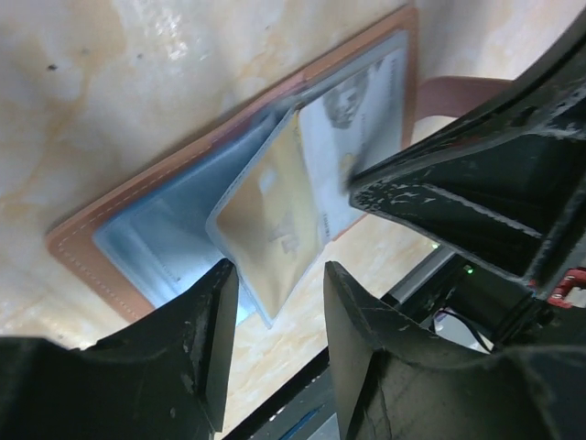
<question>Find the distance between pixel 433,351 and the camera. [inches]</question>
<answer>2.7 inches</answer>
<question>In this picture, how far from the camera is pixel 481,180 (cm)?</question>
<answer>15.4 centimeters</answer>
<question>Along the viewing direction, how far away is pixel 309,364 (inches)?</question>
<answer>13.1 inches</answer>
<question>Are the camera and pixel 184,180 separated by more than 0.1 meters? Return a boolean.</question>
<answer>true</answer>
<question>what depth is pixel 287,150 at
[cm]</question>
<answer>14.7 centimeters</answer>
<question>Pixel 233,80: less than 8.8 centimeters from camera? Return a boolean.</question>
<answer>false</answer>
